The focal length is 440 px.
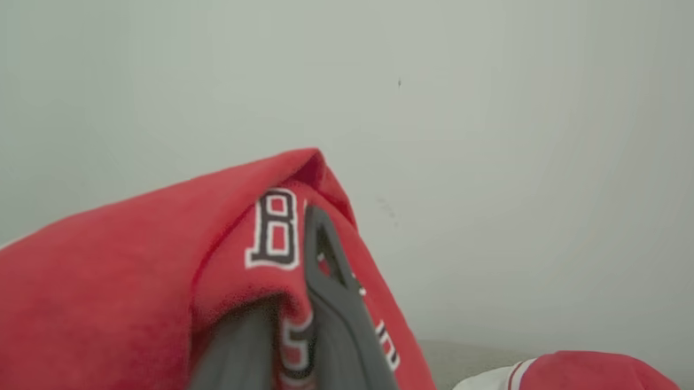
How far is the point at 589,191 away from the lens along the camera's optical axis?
0.559 m

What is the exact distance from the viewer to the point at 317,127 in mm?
552

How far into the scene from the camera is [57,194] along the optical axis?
0.598 meters

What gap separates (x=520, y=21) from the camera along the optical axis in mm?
503

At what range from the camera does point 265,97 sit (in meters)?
0.544

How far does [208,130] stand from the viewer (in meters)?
0.560

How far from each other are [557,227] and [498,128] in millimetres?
151

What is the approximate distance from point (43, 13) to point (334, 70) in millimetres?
389

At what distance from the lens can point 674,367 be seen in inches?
24.71

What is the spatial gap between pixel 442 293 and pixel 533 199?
17.2 cm

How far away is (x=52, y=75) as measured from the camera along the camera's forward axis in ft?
1.790

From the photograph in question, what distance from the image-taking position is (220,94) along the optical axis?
54.4 cm

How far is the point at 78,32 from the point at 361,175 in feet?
1.356

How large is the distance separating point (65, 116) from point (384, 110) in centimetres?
43.6

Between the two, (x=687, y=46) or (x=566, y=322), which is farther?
(x=566, y=322)

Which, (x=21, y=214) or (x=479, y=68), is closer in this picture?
(x=479, y=68)

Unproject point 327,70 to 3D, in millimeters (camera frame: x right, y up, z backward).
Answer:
(-26, 154, -530)

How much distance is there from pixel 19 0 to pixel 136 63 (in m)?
0.178

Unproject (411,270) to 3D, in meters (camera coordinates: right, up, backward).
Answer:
(0.086, -0.103, -0.608)

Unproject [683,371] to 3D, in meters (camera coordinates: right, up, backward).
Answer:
(0.463, -0.244, -0.629)
